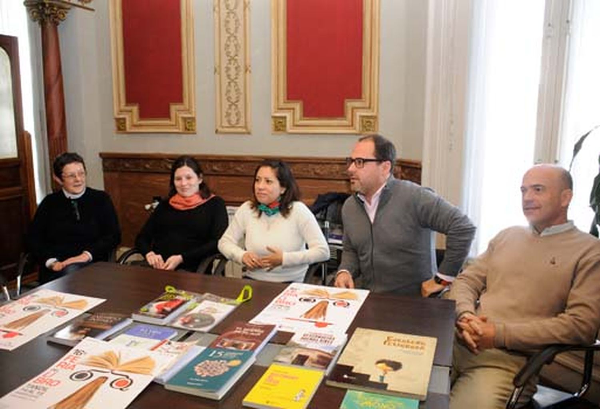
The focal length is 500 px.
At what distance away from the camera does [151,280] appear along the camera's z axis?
6.91 feet

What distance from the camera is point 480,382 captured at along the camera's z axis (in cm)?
178

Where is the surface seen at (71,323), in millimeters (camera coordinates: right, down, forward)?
(-750, 392, 1639)

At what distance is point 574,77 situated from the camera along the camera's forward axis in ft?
8.44

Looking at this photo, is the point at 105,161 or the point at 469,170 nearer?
the point at 469,170

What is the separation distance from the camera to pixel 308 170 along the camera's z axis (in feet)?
12.6

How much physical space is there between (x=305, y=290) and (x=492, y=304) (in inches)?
29.7

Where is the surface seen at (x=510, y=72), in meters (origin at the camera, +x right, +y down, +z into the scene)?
(1.21, -0.76, 2.87)

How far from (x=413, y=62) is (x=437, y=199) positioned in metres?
1.42

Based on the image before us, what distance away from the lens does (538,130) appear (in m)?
2.73

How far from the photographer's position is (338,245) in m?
3.30

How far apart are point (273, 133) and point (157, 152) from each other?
3.60 feet

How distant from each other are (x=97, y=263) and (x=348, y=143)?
6.67 ft

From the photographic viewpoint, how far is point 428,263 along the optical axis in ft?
7.84

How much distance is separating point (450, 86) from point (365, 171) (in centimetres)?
113

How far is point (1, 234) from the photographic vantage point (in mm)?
4023

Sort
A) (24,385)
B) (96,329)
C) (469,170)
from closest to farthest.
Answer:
(24,385), (96,329), (469,170)

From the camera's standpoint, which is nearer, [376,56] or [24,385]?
[24,385]

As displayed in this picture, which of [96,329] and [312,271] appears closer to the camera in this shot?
[96,329]

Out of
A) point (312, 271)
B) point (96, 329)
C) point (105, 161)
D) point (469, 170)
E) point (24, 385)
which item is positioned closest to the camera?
point (24, 385)

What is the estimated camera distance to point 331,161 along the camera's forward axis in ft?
12.4

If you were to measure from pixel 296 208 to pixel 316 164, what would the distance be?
3.97 ft

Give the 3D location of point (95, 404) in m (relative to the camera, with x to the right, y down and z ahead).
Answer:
(-0.48, 0.47, 1.16)
